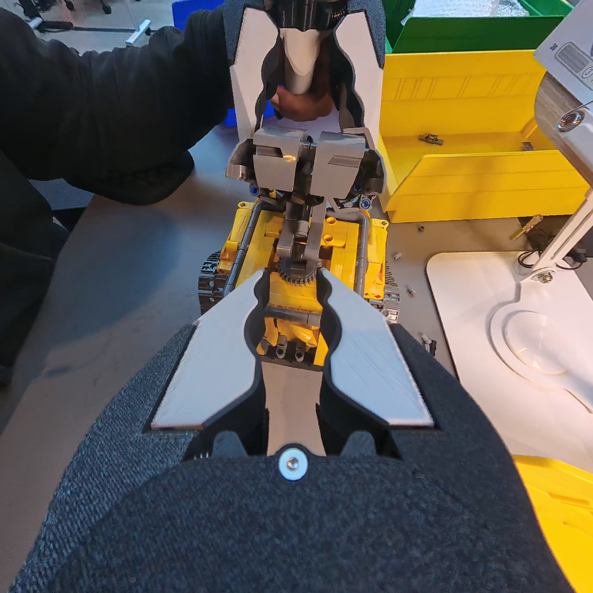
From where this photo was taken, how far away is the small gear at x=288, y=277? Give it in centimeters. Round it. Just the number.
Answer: 16
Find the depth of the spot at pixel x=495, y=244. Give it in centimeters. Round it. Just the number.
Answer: 32
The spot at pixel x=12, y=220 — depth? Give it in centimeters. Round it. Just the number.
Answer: 26
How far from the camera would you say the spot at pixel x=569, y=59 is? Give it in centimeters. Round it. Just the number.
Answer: 17
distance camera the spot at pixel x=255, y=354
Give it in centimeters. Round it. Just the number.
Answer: 8
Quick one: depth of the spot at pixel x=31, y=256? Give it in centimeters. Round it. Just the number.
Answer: 26
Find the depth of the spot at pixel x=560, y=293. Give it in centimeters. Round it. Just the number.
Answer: 28
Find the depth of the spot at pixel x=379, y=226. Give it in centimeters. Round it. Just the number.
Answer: 20
